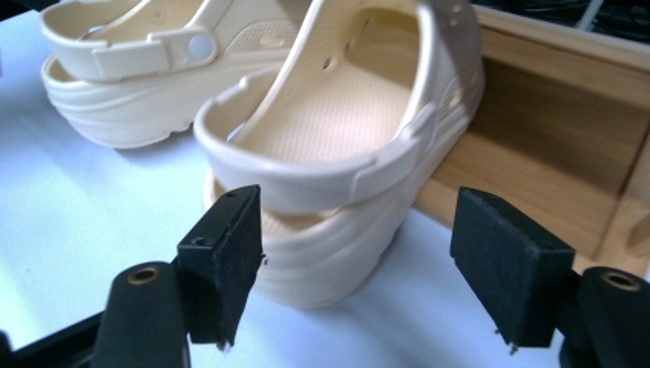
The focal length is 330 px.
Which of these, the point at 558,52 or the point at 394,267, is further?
the point at 558,52

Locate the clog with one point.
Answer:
[338, 144]

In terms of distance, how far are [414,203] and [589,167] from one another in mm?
113

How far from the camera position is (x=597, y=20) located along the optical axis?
1463 mm

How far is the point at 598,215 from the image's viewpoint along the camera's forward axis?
0.19 m

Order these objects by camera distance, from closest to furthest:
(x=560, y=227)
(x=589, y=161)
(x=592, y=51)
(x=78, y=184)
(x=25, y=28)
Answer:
(x=560, y=227) < (x=589, y=161) < (x=78, y=184) < (x=592, y=51) < (x=25, y=28)

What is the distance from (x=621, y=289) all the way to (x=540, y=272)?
13mm

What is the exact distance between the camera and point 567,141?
0.723ft

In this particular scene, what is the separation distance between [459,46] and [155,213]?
21.4 centimetres

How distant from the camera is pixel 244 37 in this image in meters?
0.23

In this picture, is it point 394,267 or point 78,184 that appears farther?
point 78,184

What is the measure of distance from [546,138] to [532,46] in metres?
0.11

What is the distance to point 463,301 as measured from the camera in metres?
0.17

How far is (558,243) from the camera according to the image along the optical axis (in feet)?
0.23

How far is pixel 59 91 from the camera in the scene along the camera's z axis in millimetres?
206

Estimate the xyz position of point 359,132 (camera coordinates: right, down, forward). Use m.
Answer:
(0.023, -0.033, 0.217)

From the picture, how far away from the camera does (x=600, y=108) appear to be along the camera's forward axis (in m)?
0.24

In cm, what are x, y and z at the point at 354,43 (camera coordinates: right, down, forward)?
(2.2, -9.9, 23.5)
